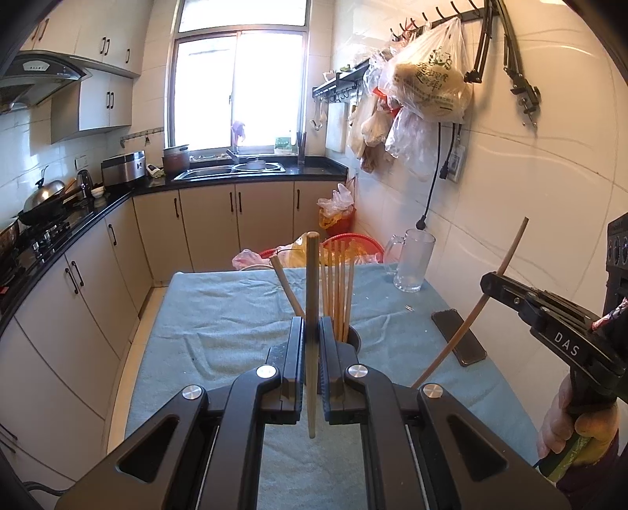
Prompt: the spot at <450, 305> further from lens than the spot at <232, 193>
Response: No

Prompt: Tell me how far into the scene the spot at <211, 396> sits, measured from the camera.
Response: 66mm

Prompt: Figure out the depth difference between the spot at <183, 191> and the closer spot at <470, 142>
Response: 788mm

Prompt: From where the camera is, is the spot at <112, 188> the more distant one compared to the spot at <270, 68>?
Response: No

